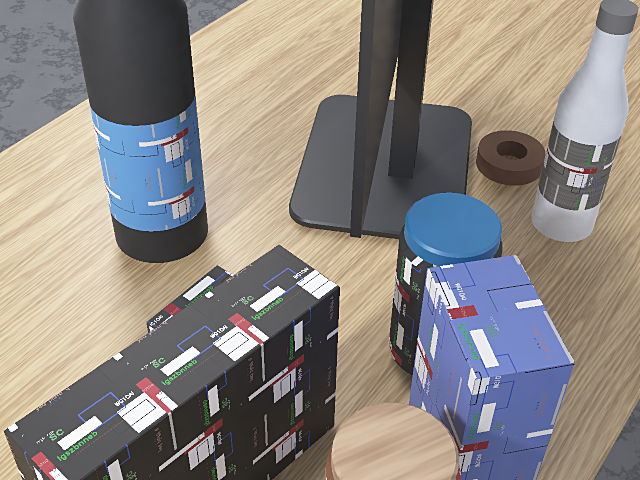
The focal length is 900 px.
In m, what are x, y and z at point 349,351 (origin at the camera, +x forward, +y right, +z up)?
(0.757, 0.025, -0.094)

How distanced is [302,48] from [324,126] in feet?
0.581

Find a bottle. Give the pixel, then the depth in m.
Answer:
[586,131], 0.772 m

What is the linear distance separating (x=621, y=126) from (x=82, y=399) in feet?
1.671

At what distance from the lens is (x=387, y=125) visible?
97.5 centimetres

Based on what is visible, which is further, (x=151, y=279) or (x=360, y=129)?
(x=151, y=279)

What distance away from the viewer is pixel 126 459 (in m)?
0.508

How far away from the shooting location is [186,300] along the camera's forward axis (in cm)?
75.5

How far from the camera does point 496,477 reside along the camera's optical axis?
2.054 feet

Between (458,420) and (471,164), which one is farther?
(471,164)

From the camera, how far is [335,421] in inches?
27.75

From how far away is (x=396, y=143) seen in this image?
882 millimetres

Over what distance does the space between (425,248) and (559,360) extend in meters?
0.134

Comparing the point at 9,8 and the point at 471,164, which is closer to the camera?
the point at 471,164

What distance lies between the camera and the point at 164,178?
2.513 feet

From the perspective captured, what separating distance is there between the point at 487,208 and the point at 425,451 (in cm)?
21.2

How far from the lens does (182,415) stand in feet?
1.734

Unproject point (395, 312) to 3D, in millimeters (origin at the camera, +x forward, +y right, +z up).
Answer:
(712, 60, -57)
